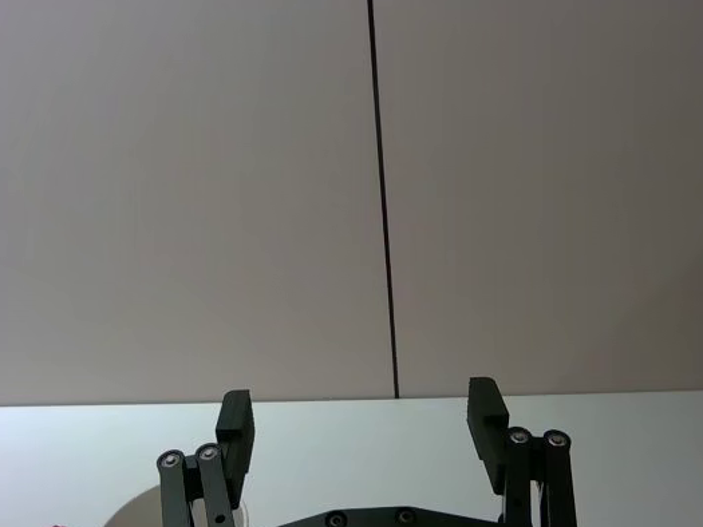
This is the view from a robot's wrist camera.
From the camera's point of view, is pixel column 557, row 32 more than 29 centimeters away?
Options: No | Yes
Yes
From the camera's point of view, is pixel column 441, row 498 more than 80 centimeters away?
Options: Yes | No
No
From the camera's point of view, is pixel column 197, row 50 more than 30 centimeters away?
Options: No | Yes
Yes
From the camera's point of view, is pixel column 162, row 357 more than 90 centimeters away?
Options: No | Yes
No
